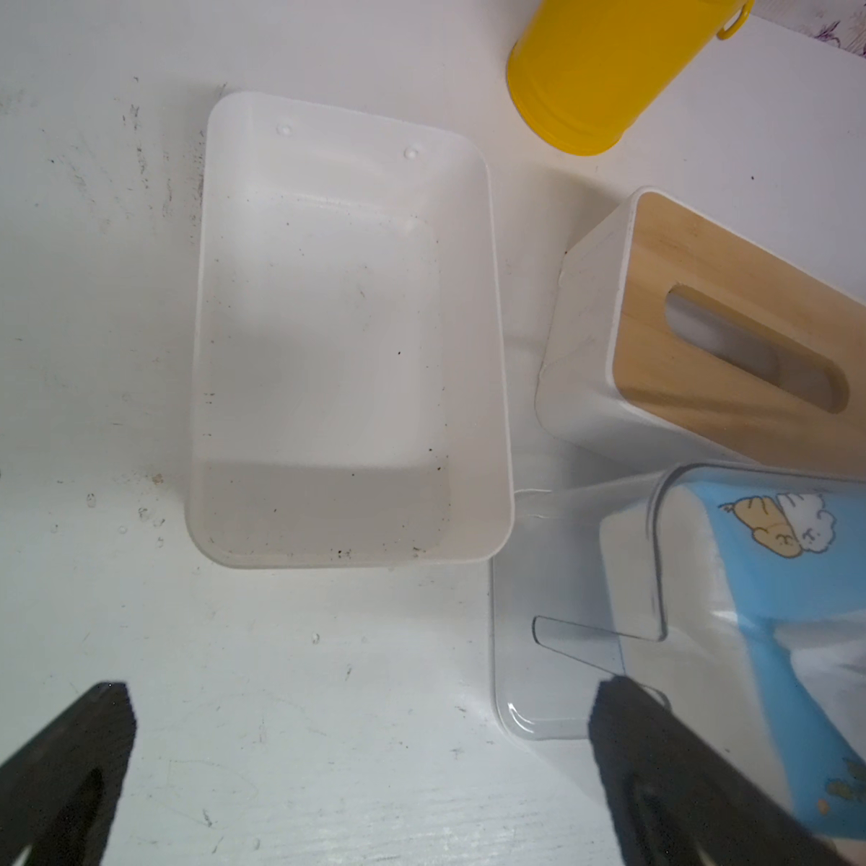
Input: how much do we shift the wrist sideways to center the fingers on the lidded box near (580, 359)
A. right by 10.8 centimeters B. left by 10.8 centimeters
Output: A
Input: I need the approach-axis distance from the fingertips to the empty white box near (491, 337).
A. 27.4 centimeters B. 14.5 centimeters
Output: B
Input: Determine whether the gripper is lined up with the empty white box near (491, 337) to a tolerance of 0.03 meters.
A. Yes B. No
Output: B
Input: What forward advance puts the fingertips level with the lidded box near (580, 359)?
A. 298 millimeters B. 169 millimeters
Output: B
